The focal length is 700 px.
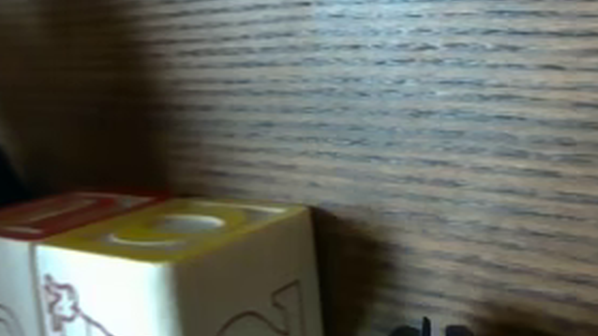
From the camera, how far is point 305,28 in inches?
4.27

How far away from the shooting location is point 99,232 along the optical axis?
11.1 centimetres

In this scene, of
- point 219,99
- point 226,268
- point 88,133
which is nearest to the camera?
point 226,268

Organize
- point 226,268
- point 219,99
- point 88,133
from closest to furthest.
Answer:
point 226,268 → point 219,99 → point 88,133

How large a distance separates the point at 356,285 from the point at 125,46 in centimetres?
6.3

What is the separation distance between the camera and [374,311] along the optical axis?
11.1 centimetres

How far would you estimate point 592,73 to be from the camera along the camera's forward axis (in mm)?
80

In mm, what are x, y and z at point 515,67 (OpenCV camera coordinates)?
(28, -13, 87)

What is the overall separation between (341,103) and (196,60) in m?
0.032

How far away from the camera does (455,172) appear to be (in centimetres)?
9.6

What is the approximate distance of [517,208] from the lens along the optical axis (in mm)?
91

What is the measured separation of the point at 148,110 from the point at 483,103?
0.069m

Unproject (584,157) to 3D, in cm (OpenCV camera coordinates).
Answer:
(3.6, -0.1, 8.3)

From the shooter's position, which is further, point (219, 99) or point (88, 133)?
point (88, 133)

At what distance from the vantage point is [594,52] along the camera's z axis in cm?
8.0

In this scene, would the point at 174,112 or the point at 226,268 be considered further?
the point at 174,112

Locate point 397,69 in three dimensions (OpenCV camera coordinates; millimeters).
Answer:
(14, -14, 99)

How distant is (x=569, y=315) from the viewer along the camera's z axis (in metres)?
0.089

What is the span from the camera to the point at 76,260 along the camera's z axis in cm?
10.2

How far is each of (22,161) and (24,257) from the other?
0.202 feet

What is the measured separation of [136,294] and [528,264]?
5.1 cm

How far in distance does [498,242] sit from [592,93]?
0.025m
